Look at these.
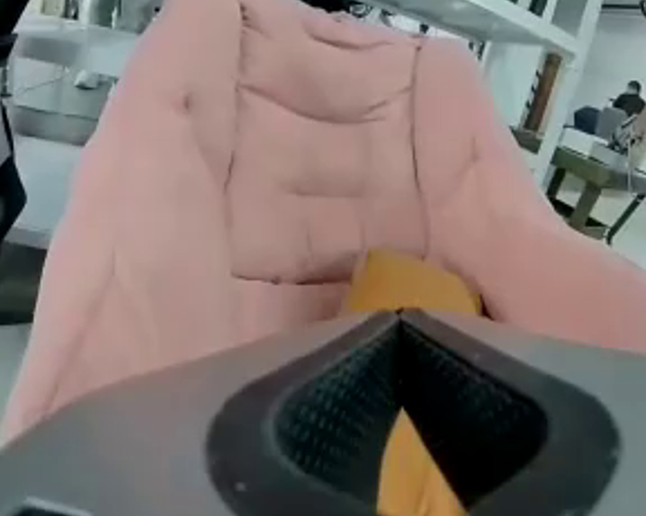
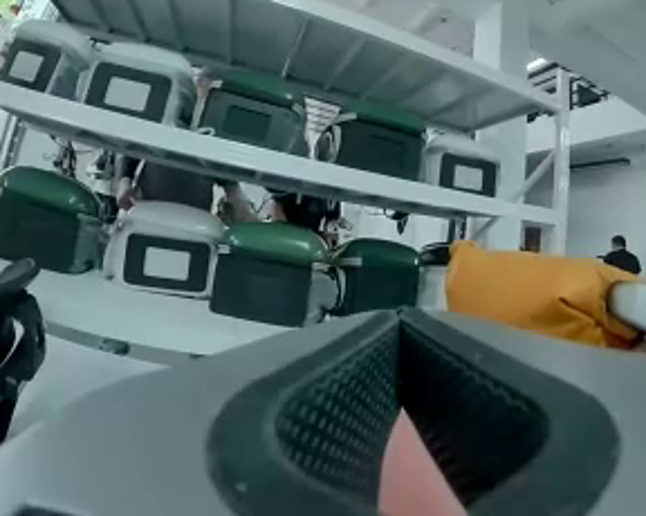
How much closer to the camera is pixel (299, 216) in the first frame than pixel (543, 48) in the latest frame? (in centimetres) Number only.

97.7

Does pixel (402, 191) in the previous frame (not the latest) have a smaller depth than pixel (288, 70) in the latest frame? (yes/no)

yes

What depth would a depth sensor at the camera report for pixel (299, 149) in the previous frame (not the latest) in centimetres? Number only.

54.1

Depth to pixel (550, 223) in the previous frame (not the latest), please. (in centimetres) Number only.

43.6

